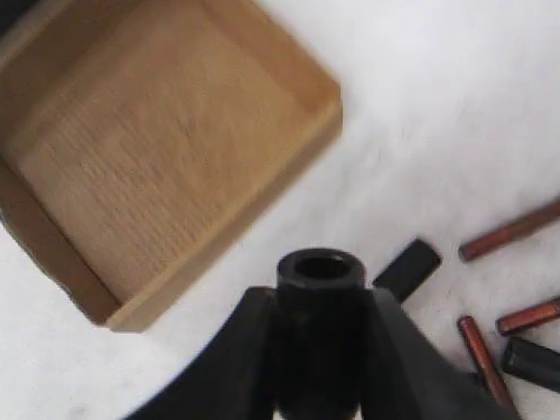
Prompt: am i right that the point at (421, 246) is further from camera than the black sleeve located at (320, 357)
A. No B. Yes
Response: B.

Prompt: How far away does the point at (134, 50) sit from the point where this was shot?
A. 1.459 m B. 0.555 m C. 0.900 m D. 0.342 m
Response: D.

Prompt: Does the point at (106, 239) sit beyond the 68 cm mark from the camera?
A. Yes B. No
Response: B.

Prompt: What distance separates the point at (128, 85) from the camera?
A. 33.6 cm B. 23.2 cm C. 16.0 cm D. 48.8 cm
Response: A.

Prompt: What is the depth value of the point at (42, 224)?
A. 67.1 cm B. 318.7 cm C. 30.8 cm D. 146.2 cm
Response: C.

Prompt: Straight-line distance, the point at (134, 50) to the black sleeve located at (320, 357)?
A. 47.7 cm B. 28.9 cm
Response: B.

